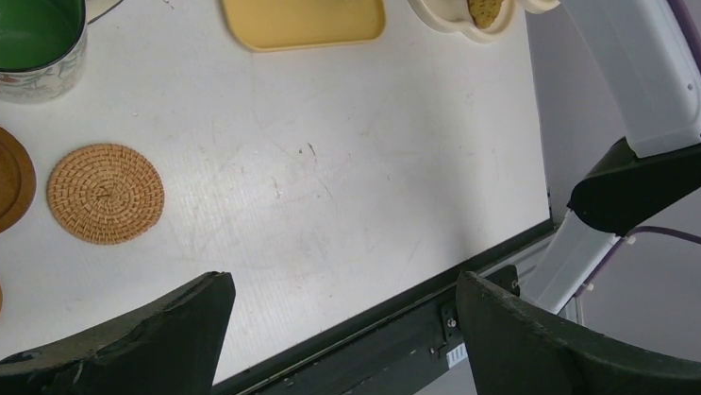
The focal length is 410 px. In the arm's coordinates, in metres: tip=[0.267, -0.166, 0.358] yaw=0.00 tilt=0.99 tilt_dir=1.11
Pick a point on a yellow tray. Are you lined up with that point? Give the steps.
Yellow tray: at (275, 25)
Where the gripper would land if lowered vertically: (167, 238)
Error right in the image: about 0.116 m
Error up in the image: about 0.247 m
Image right, in the arm's axes = (cos(yaw), sin(yaw)) = (cos(0.00), sin(0.00)) = (1.000, 0.000)
Image up, in the arm's axes = (-sin(yaw), cos(yaw)) = (0.000, 1.000)
Move = error right * image right + error up * image up = 0.116 * (1.000, 0.000) + 0.247 * (0.000, 1.000) = (0.116, 0.247) m
New position = tip + move = (0.267, -0.166) + (0.116, 0.247) = (0.383, 0.081) m
Distance to move = sqrt(0.116^2 + 0.247^2) = 0.273 m
Lined up (within 0.02 m)? 0.273 >= 0.02, so no
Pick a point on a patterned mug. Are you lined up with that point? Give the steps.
Patterned mug: at (14, 42)
Where the gripper would land if lowered vertically: (167, 238)
Error right in the image: about -0.126 m
Error up in the image: about 0.175 m
Image right, in the arm's axes = (cos(yaw), sin(yaw)) = (cos(0.00), sin(0.00)) = (1.000, 0.000)
Image up, in the arm's axes = (-sin(yaw), cos(yaw)) = (0.000, 1.000)
Move = error right * image right + error up * image up = -0.126 * (1.000, 0.000) + 0.175 * (0.000, 1.000) = (-0.126, 0.175) m
New position = tip + move = (0.267, -0.166) + (-0.126, 0.175) = (0.141, 0.009) m
Distance to move = sqrt((-0.126)^2 + 0.175^2) = 0.216 m
Lined up (within 0.02 m)? 0.216 >= 0.02, so no
